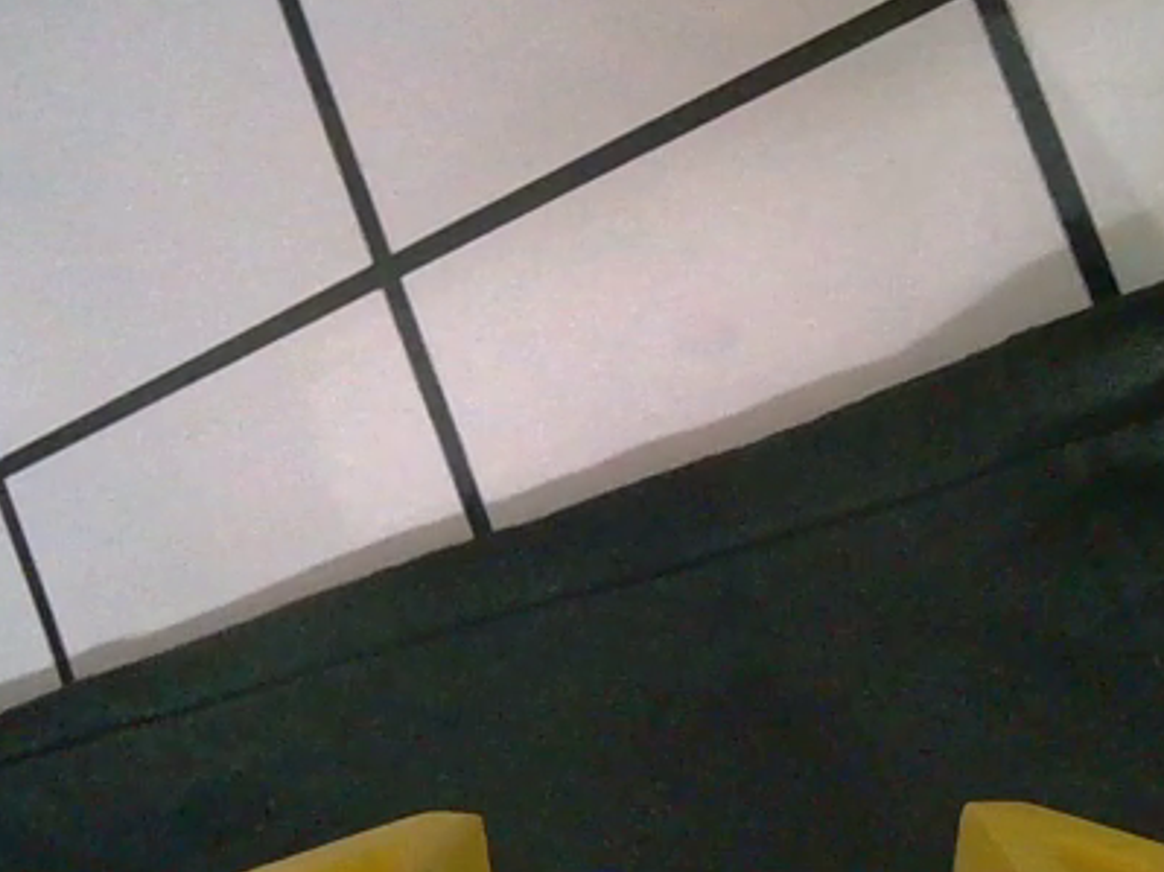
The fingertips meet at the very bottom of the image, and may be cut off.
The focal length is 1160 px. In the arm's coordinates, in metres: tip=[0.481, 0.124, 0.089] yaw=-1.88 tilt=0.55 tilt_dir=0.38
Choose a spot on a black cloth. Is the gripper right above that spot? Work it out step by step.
Black cloth: pixel (719, 692)
Going straight down, the gripper lands at: (908, 665)
Error right in the image ≈ -0.029 m
Error up in the image ≈ -0.006 m
Image right, in the arm's axes = (cos(yaw), sin(yaw)) = (cos(-1.88), sin(-1.88)) = (-0.304, -0.953)
Image up, in the arm's axes = (-sin(yaw), cos(yaw)) = (0.953, -0.304)
Move = error right * image right + error up * image up = -0.029 * (-0.304, -0.953) + (-0.006) * (0.953, -0.304) = (0.003, 0.029) m
New position = tip + move = (0.481, 0.124) + (0.003, 0.029) = (0.484, 0.153) m
Distance to move = sqrt(0.003^2 + 0.029^2) = 0.029 m
Lined up (within 0.02 m)? 0.029 >= 0.02, so no
